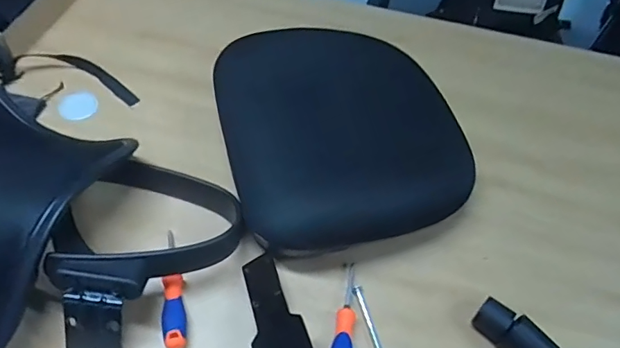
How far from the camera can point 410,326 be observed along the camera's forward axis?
2.283ft

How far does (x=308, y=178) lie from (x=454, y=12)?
2.578 ft

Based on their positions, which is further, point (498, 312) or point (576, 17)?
point (576, 17)

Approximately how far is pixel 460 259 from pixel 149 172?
0.519m

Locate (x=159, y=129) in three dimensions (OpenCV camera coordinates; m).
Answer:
(-0.285, -0.084, 0.909)

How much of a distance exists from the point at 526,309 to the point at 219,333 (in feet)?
1.493

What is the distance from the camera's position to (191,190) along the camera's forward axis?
29.95 inches

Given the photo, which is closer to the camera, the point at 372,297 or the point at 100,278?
the point at 100,278

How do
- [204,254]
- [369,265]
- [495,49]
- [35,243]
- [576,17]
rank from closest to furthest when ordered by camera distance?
1. [35,243]
2. [204,254]
3. [369,265]
4. [495,49]
5. [576,17]

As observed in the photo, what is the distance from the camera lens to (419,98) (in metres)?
0.919

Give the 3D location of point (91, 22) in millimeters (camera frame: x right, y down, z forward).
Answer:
(-486, -338, 1066)

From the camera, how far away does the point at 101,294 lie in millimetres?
604

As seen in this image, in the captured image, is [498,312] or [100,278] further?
[498,312]

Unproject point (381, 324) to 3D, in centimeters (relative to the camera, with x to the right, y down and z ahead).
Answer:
(10.3, 21.7, 68.9)

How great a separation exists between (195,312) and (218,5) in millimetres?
802

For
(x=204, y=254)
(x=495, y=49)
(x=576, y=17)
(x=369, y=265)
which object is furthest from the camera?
(x=576, y=17)

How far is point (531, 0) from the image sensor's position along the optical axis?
1.250m

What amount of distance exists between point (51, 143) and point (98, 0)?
42.9cm

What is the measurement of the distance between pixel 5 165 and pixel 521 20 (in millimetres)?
1207

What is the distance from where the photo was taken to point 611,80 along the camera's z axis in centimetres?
106.3

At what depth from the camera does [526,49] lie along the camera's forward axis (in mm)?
1124

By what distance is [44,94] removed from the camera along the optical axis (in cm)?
90.9

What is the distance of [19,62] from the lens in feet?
3.100
